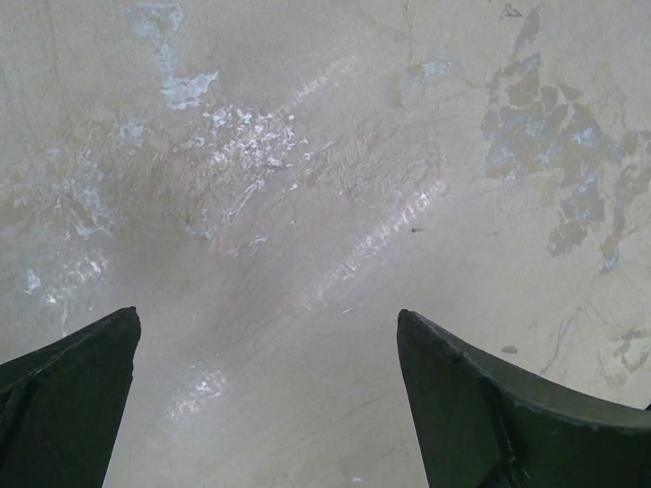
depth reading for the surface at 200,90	24.1 cm
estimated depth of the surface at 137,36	22.6 cm
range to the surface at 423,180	29.5 cm
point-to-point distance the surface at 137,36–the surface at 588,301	36.8 cm
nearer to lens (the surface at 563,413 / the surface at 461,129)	the surface at 563,413
